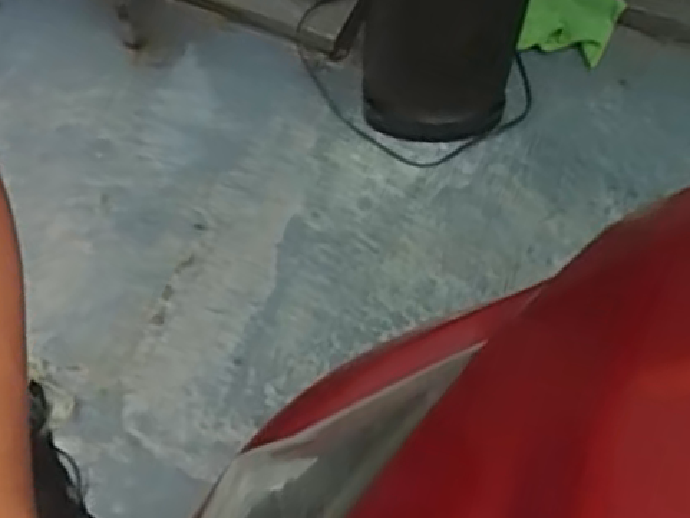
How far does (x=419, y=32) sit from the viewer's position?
5.514ft

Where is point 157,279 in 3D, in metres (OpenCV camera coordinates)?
(-0.338, 0.035, 1.607)

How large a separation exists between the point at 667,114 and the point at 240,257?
33.63 inches

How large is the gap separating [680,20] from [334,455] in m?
1.477

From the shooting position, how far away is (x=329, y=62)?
6.041ft

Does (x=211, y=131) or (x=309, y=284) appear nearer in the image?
(x=309, y=284)

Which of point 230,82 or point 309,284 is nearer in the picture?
point 309,284

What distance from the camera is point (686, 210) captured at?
779mm

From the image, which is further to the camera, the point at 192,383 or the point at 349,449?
the point at 192,383

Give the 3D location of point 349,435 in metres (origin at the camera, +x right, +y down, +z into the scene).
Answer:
(0.003, 0.118, 0.614)

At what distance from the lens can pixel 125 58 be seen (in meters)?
1.830

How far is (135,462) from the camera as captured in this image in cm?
145.0

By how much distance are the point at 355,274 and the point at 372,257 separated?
1.81 inches

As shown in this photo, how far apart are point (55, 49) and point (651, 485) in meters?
1.424

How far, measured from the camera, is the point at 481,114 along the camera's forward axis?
170.8cm

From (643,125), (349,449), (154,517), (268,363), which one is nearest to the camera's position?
(349,449)

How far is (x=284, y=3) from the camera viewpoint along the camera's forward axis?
1845 millimetres

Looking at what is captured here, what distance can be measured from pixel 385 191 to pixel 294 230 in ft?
0.641

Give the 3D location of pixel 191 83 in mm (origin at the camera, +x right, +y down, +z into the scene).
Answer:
(-319, -363, 1828)

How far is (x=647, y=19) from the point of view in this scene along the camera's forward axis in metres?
1.800

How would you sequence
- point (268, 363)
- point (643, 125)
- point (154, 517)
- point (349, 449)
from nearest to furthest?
point (349, 449)
point (154, 517)
point (268, 363)
point (643, 125)

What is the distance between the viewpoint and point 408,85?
1.775m

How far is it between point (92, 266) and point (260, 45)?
0.595 metres
